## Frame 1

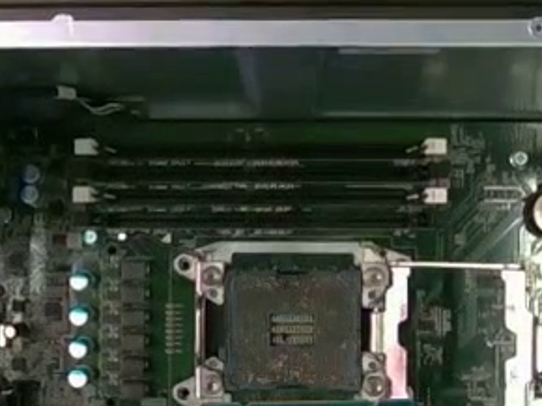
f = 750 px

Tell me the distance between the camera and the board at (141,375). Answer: The board at (141,375) lies at roughly 0.317 m from the camera.
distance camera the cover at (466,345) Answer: The camera is separated from the cover at (466,345) by 0.320 m.
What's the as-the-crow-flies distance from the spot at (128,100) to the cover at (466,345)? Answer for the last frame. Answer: Going straight from the spot at (128,100) to the cover at (466,345) covers 0.177 m.
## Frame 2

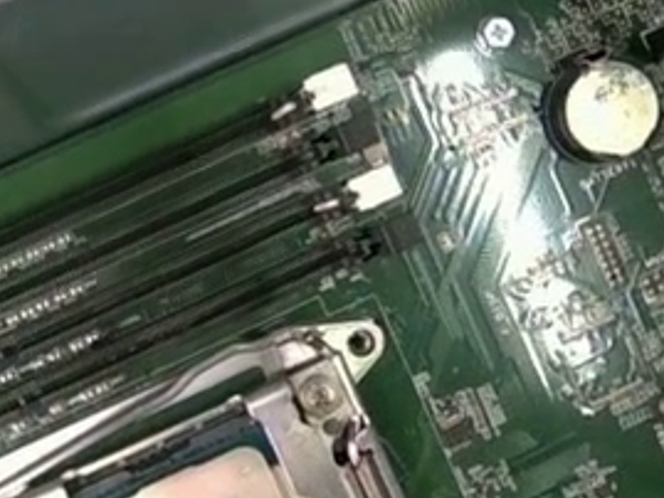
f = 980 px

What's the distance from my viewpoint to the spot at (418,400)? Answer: The spot at (418,400) lies at roughly 0.207 m from the camera.
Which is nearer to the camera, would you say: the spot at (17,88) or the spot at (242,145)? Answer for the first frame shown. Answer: Comparing the spot at (17,88) and the spot at (242,145), the smaller distance from the camera belongs to the spot at (17,88).
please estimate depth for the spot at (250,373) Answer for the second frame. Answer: Looking through the camera, the spot at (250,373) is about 0.197 m away.
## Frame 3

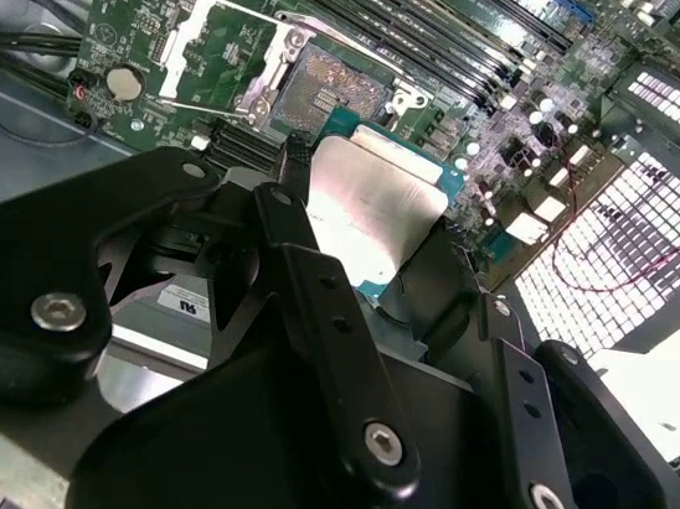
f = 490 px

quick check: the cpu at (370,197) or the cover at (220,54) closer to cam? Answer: In the depth comparison of the cpu at (370,197) and the cover at (220,54), the closer one is the cpu.
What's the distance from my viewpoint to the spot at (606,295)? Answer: Looking through the camera, the spot at (606,295) is about 0.264 m away.
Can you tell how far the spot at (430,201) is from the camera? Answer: The distance from the camera to the spot at (430,201) is 0.147 m.
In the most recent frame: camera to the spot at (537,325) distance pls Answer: The spot at (537,325) is at a depth of 0.300 m.
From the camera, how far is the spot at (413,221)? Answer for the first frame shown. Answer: Relative to the camera, the spot at (413,221) sits at a depth of 0.322 m.
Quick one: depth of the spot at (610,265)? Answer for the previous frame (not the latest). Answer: Seen from the camera, the spot at (610,265) lies at a depth of 0.214 m.
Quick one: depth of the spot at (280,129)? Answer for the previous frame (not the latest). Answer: By my estimate, the spot at (280,129) is 0.196 m from the camera.
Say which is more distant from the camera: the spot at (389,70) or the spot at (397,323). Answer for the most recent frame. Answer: Of the spot at (389,70) and the spot at (397,323), the more remote from the camera is the spot at (397,323).
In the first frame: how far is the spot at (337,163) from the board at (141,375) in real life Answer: Measured in 3D, the distance from the board at (141,375) to the spot at (337,163) is 0.124 m.
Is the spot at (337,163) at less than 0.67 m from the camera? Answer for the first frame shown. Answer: yep
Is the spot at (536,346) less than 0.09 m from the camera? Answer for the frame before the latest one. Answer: nope
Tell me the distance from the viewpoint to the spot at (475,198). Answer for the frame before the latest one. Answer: The scene depth at the spot at (475,198) is 0.208 m.
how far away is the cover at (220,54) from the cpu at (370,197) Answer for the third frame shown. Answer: Taking depth into account, the cpu at (370,197) and the cover at (220,54) are 0.186 m apart.
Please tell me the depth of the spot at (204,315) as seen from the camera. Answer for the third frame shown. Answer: The depth of the spot at (204,315) is 0.249 m.
